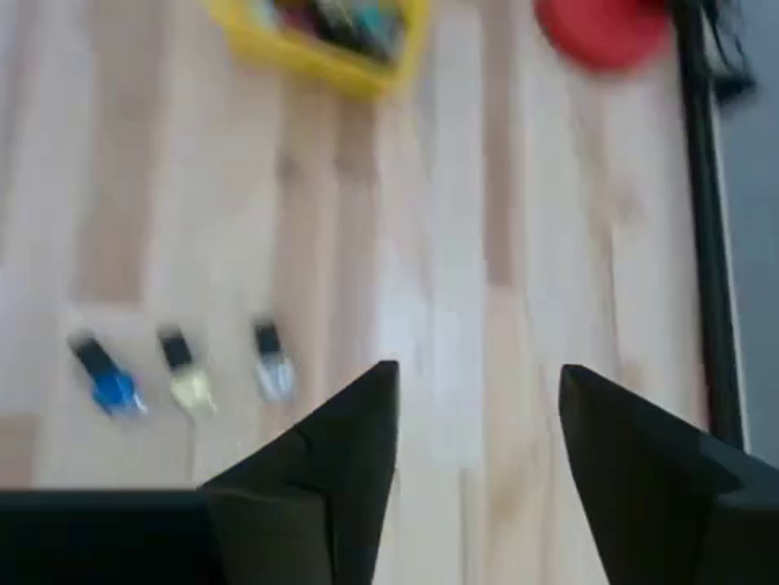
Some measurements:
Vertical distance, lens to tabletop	16.5 in
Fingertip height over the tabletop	12.4 in
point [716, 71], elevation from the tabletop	1.0 in
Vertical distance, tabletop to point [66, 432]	0.0 in
